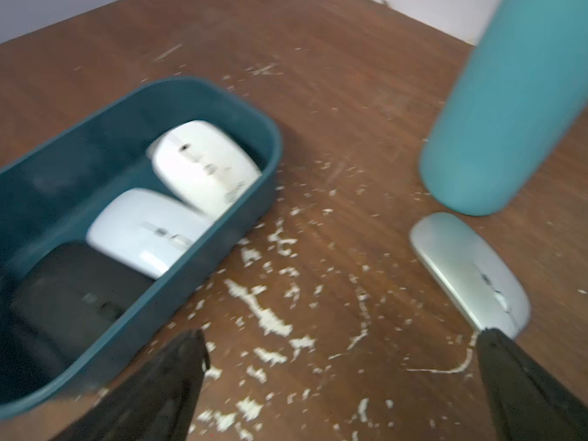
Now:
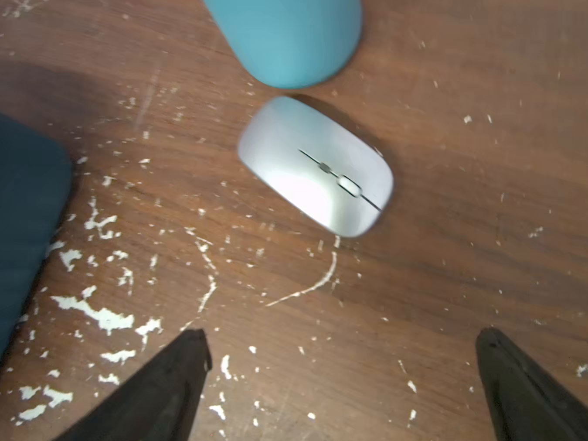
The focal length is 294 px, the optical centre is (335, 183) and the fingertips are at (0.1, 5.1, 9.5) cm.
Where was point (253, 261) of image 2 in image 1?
[402, 326]
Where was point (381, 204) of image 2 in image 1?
[521, 327]
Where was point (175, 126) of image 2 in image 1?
[356, 196]
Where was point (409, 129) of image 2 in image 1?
[537, 279]
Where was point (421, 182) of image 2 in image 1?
[544, 324]
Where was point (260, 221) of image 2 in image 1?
[412, 297]
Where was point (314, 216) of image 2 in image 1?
[469, 312]
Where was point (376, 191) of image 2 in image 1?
[519, 315]
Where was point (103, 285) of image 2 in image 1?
[271, 290]
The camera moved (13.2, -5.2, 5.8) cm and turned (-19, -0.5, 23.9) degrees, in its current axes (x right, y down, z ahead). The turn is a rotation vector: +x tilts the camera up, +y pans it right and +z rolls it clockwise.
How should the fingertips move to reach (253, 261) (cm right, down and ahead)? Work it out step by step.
In image 1: (402, 326)
Lens distortion: small
Without the rotation = (402, 326) rotated by (19, 0.5, -23.9) degrees = (428, 186)
Disparity in x = 428 - 253 = 175 px
Pixels from centre = 428 - 335 = 93 px
Depth = (focal length · move right - pixels from centre · move ahead) / disparity = (294 · 13.2 - 93 · 5.8) / 175 = (3880.8 - 539.4) / 175 = 3341.4 / 175 = 19.1 cm
Right of the camera ≈ -5.3 cm
Down from the camera ≈ 4.7 cm
Offset = (right, down, depth) - fingertips = (-5.3, 4.7, 19.1) - (0.1, 5.1, 9.5) = (-5.4, -0.4, 9.6) cm
Between the fingers? no
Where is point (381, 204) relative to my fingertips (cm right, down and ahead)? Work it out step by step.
In image 1: (521, 327)
Lens distortion: small
Without the rotation = (521, 327) rotated by (19, 0.5, -23.9) degrees = (535, 142)
Disparity in x = 535 - 381 = 154 px
Pixels from centre = 535 - 335 = 200 px
Depth = (focal length · move right - pixels from centre · move ahead) / disparity = (294 · 13.2 - 200 · 5.8) / 154 = (3880.8 - 1160) / 154 = 2720.8 / 154 = 17.7 cm
Right of the camera = (x - centre x) · depth / focal length = (381 - 335) · 17.7 / 294 = 2.8 cm
Down from the camera = (y - centre y) · depth / focal length = (204 - 183) · 17.7 / 294 = 1.3 cm
Offset = (right, down, depth) - fingertips = (2.8, 1.3, 17.7) - (0.1, 5.1, 9.5) = (2.7, -3.8, 8.2) cm
Between the fingers? no
